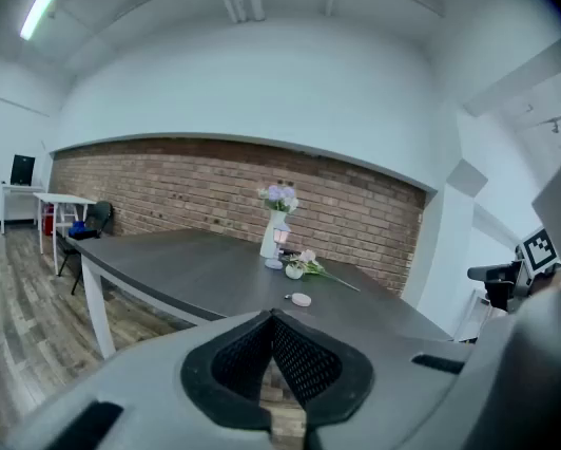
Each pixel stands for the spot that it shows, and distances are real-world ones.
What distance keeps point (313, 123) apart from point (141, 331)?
6.032 ft

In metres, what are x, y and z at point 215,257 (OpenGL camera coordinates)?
(-0.257, -0.128, -0.593)

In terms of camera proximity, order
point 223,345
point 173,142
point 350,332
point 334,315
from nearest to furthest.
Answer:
1. point 223,345
2. point 350,332
3. point 334,315
4. point 173,142

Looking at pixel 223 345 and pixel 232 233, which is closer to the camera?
pixel 223 345

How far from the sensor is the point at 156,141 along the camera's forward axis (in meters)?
1.06

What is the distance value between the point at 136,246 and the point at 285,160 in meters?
0.97

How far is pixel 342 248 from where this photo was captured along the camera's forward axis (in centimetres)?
105.4

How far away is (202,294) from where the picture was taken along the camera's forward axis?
1.044 ft

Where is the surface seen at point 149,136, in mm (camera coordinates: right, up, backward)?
(-1095, 773, -1003)

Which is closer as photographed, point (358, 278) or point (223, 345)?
point (223, 345)

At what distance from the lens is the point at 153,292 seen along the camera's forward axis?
26.8 centimetres

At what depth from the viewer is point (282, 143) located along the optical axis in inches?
37.22

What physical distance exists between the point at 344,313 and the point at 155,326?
1.22 meters

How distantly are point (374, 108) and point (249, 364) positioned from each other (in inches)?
53.66

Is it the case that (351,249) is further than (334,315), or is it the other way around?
(351,249)

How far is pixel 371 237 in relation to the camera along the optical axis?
3.433 ft

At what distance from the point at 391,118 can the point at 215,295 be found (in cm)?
139.5

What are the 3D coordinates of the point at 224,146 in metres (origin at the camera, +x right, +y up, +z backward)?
(-0.401, 0.579, -1.054)

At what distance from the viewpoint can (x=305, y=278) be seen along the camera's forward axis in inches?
23.31

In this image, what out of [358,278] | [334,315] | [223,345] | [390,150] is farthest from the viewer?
[390,150]

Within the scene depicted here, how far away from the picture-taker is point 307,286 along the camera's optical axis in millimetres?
513

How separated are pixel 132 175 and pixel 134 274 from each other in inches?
55.06

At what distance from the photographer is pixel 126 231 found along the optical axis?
3.608 ft
